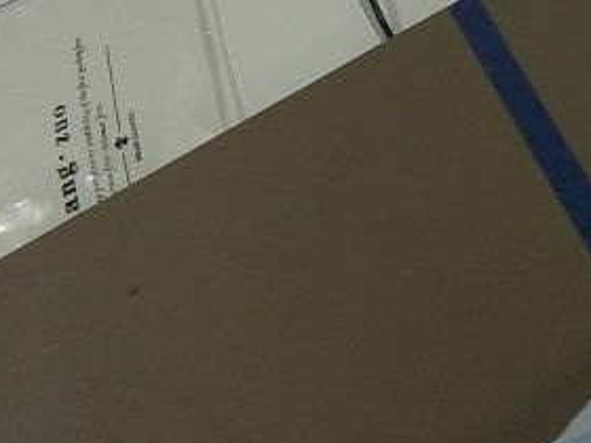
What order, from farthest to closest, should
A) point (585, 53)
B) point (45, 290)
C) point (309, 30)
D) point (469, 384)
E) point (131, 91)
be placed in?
point (131, 91) > point (309, 30) > point (45, 290) > point (585, 53) > point (469, 384)

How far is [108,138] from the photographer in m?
0.50

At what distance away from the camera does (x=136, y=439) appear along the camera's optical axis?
0.30 m

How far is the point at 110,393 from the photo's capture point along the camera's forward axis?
307mm

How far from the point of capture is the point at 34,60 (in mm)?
551

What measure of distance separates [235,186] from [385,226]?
0.06m

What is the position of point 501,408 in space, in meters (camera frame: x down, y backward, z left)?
(0.048, -0.250, -0.053)

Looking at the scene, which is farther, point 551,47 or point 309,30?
point 309,30

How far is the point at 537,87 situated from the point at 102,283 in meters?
0.15

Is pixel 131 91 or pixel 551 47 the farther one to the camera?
pixel 131 91

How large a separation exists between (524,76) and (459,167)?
34 mm

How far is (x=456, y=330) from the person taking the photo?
0.26 metres

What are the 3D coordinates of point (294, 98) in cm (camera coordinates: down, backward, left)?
(-4.1, -32.3, 0.0)

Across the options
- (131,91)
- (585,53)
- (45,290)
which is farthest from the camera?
(131,91)

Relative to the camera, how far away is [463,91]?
29.5 cm

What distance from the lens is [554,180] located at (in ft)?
0.88

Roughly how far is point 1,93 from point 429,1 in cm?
24.4

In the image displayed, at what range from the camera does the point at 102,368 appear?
31.2cm

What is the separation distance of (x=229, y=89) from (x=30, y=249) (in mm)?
163

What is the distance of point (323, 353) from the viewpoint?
0.919 feet

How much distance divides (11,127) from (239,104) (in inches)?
5.34

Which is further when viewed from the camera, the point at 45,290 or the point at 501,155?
the point at 45,290

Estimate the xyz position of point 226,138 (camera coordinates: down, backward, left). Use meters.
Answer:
(-0.028, -0.329, 0.022)
